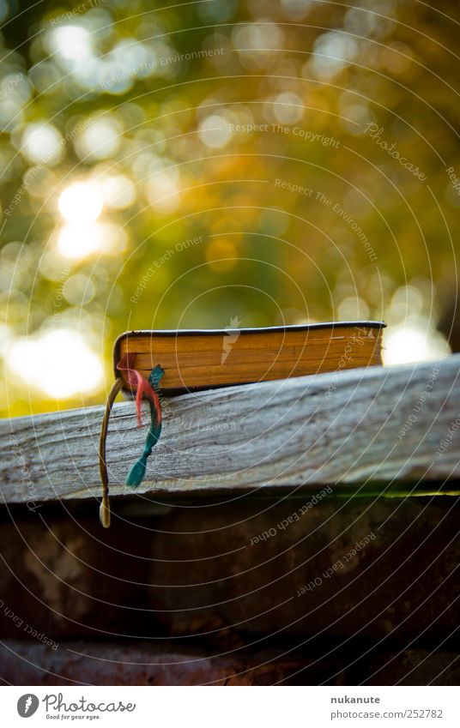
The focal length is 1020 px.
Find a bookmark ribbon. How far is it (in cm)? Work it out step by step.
Position in the image: (152, 431)
Edges: (107, 527), (131, 354)
Span in pixels = √((131 - 107)² + (527 - 354)²) = 175 px
Real span ≈ 7.6 cm
Depth = focal length · real span / span in pixels = 1020 · 7.6 / 175 = 44.3 cm
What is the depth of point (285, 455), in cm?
40.4
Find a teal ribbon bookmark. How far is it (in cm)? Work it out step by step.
Position in the image: (151, 435)
Edges: (136, 487), (160, 367)
Span in pixels = √((160 - 136)² + (487 - 367)²) = 122 px
Real span ≈ 5.3 cm
Depth = focal length · real span / span in pixels = 1020 · 5.3 / 122 = 44.3 cm
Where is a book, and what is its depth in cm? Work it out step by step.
Position in the image: (248, 354)
Edges: (114, 362), (379, 344)
Span in pixels = √((379 - 114)² + (362 - 344)²) = 266 px
Real span ≈ 11.5 cm
Depth = focal length · real span / span in pixels = 1020 · 11.5 / 266 = 44.1 cm
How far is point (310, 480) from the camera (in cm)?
39.9
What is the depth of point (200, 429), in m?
0.432
